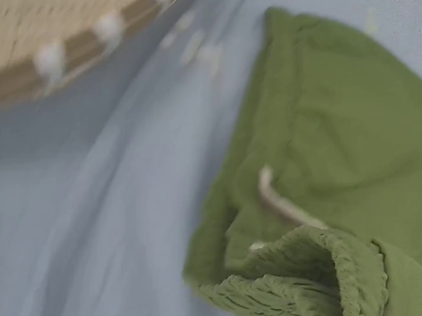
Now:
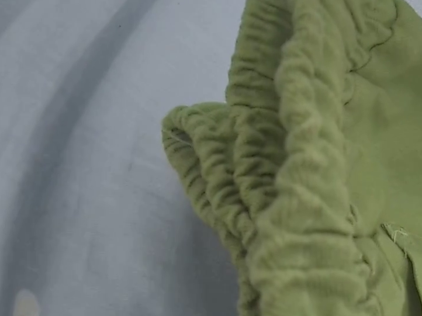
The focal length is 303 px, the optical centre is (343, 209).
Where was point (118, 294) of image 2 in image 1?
[244, 61]
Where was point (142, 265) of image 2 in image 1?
[253, 56]
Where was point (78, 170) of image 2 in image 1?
[238, 19]
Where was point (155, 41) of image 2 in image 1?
out of view
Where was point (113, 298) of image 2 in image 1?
[242, 62]
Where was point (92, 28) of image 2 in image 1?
out of view
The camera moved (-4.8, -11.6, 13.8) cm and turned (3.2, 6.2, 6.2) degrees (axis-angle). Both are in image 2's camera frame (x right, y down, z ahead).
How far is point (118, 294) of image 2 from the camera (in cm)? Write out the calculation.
Same point in image 1: (244, 61)
Lens distortion: too large to triangulate
Estimated depth ≈ 7.1 cm
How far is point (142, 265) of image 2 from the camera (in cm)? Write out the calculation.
Same point in image 1: (253, 56)
Lens distortion: too large to triangulate
Estimated depth ≈ 7.8 cm
